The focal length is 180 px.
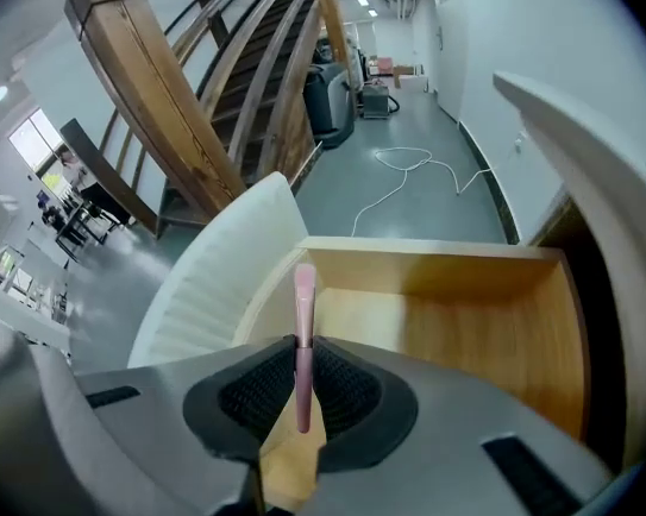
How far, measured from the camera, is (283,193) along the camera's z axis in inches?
5.57

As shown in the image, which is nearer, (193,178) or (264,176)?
(193,178)

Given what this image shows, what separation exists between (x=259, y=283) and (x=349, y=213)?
0.970 metres

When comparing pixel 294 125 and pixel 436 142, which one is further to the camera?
pixel 436 142

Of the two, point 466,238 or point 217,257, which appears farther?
point 466,238

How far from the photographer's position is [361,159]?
1341 millimetres

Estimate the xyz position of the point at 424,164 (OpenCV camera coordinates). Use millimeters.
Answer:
(775, -693, 1180)

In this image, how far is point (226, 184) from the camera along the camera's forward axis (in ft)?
1.697

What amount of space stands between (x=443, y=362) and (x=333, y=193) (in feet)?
3.759

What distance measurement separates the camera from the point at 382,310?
23.4cm

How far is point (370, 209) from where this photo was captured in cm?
103.3

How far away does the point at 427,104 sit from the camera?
1989mm

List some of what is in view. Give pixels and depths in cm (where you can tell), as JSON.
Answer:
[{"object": "thin pink brush", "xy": [303, 329]}, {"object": "open wooden drawer", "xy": [451, 329], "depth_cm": 20.2}]

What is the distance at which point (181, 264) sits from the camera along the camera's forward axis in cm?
9.9

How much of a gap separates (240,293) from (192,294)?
0.039 m

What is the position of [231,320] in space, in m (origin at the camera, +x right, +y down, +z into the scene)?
(-0.071, 0.049, 0.126)

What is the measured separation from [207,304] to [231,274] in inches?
1.11

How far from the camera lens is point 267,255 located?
149 millimetres
